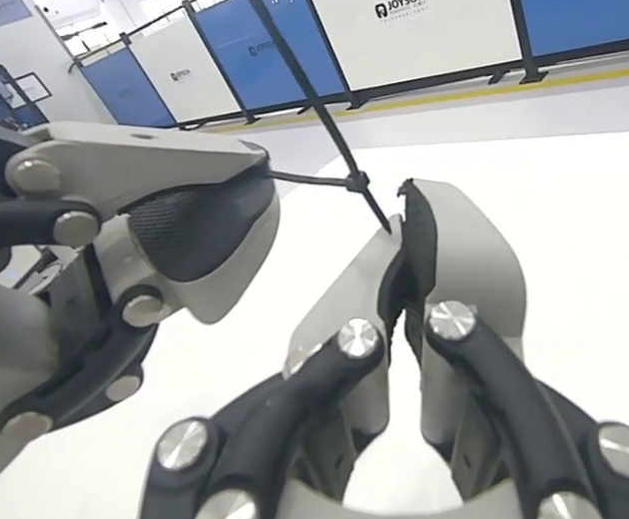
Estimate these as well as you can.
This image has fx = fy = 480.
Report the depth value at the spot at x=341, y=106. 3220 millimeters, roughly.
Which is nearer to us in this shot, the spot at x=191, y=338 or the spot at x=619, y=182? The spot at x=619, y=182 is closer to the camera.
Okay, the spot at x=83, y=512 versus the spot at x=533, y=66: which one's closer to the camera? The spot at x=83, y=512, it seems.
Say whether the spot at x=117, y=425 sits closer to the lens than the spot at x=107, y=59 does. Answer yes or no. Yes
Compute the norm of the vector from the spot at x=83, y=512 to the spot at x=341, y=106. About 3159 millimeters apart.
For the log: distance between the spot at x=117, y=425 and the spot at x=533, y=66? About 2508 millimeters.
